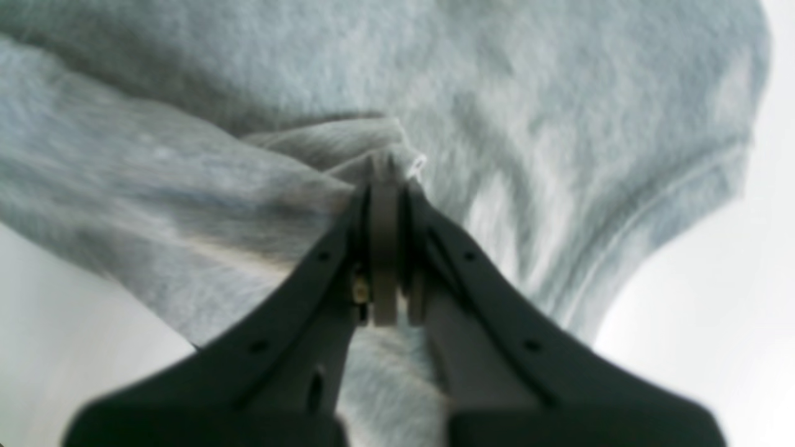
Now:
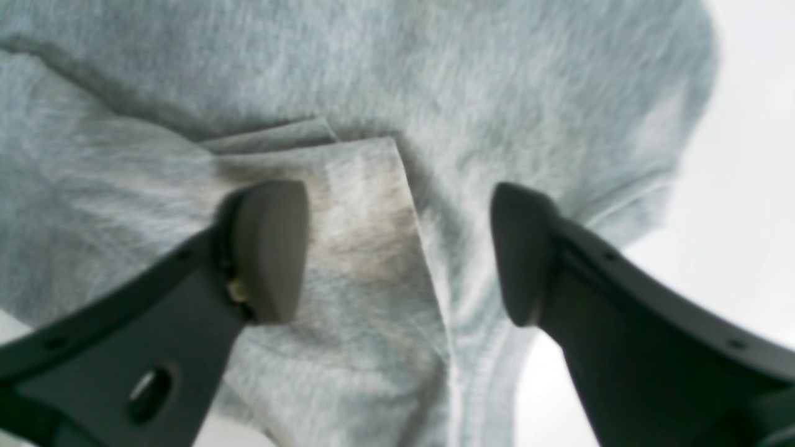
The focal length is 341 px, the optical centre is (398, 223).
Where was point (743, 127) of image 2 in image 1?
[791, 101]
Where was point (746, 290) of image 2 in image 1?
[793, 260]
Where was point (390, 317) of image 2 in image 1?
hidden
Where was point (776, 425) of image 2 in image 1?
on the gripper
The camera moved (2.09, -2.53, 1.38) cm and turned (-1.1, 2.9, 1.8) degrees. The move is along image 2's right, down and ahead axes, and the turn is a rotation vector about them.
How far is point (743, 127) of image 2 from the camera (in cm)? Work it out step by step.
Same point in image 1: (791, 101)
Lens distortion: too large to triangulate
Depth ≈ 17.0 cm
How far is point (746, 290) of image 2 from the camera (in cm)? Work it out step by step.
Same point in image 1: (793, 260)
Lens distortion: too large to triangulate
Depth ≈ 17.8 cm
